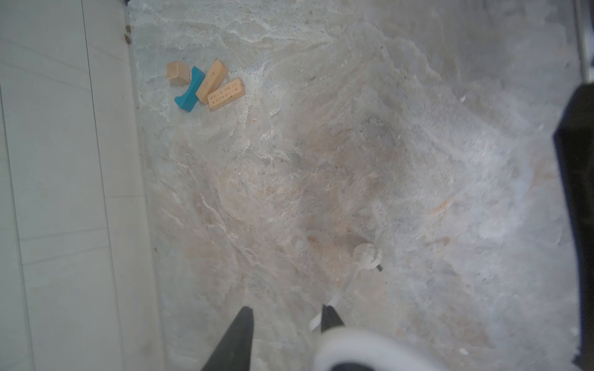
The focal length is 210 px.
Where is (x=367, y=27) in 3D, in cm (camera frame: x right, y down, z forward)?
(11.5, -22.8, 30.3)

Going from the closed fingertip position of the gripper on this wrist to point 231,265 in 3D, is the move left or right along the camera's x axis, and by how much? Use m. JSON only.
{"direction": "left", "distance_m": 0.111}

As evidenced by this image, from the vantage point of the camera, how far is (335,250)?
32.7 cm

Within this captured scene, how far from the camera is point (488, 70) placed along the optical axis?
0.838ft

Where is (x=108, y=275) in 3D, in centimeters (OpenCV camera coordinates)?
(-37.3, 15.7, 43.0)

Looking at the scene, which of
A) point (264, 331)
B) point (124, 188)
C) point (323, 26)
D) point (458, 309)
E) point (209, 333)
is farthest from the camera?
point (124, 188)

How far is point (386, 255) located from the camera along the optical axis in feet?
0.990

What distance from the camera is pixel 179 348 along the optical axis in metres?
0.457

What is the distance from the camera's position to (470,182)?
26.4 cm

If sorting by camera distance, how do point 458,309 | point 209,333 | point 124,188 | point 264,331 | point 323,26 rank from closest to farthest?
point 458,309, point 323,26, point 264,331, point 209,333, point 124,188

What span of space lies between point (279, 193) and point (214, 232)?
15.8cm

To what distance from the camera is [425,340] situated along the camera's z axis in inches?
11.29

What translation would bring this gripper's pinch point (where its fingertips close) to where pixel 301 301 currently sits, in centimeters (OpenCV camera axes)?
(2.2, 12.0, 25.6)

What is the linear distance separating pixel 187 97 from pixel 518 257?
55.4 cm

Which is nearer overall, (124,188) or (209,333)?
(209,333)

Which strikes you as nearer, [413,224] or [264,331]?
[413,224]

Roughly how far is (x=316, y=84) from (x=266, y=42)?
0.121 m

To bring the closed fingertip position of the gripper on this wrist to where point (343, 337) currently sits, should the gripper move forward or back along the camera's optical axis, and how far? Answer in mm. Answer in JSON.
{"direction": "back", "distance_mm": 22}

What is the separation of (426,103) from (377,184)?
11.8cm

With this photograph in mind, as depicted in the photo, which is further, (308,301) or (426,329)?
(308,301)

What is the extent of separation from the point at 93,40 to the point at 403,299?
0.744 meters

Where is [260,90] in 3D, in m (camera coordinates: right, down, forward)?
(-0.050, -0.171, 0.367)

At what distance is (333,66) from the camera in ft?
1.055

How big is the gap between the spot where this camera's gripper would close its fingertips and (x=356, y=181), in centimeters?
25.1

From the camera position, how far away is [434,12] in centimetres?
27.4

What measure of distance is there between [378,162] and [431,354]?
0.258 metres

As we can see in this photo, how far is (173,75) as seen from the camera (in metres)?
0.400
